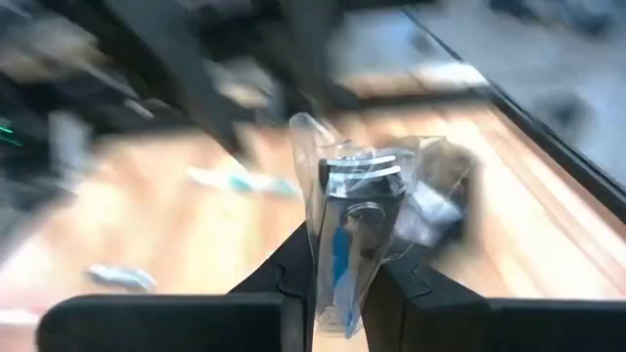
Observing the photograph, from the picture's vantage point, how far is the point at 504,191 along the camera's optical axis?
393mm

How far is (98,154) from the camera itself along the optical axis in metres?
0.553

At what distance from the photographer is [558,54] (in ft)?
9.223

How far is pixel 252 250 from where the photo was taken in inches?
13.97

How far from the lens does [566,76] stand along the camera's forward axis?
246.6 centimetres

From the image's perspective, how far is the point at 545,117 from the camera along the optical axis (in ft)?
1.559

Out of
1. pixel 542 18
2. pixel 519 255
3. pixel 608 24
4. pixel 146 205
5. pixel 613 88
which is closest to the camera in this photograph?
pixel 519 255

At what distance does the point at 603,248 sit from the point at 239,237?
1.256 ft

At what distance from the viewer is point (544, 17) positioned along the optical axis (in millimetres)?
3315

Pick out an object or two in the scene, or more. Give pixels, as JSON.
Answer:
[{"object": "clear-wrapped razor", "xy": [354, 230]}]

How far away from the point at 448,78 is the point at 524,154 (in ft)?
0.833

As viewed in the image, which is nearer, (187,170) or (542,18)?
(187,170)

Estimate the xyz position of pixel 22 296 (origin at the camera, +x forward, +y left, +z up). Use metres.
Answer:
(0.333, 0.304, -0.126)

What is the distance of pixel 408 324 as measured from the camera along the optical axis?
0.196 feet

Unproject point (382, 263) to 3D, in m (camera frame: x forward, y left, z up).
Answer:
(0.073, -0.016, -0.020)

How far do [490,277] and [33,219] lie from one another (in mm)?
569

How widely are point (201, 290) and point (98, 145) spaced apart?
42.2 cm
